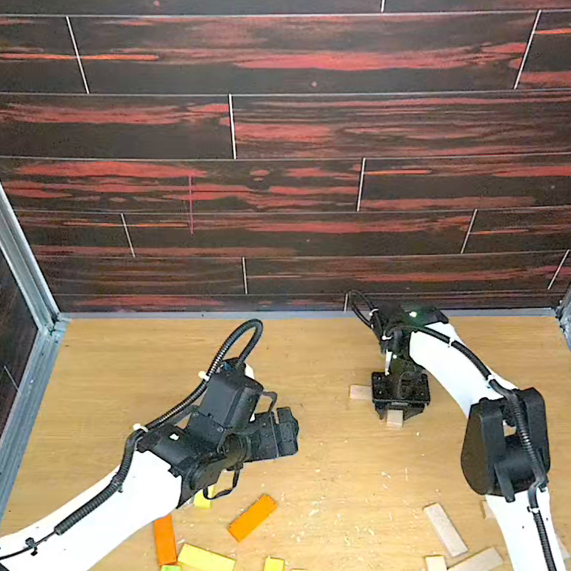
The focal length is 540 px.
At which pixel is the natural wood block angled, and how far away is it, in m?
(463, 569), 0.859 m
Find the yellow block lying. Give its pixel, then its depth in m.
(201, 559), 0.874 m
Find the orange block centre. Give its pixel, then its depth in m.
(251, 515), 0.924 m
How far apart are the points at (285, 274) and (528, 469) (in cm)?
64.6
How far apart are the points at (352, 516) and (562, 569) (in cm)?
34.3
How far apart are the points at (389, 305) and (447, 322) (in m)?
0.137
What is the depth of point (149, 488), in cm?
57.1
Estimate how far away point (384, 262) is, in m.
1.151
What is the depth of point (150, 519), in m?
0.552
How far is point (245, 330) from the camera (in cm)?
65.5
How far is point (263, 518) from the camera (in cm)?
92.3
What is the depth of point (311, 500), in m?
0.944
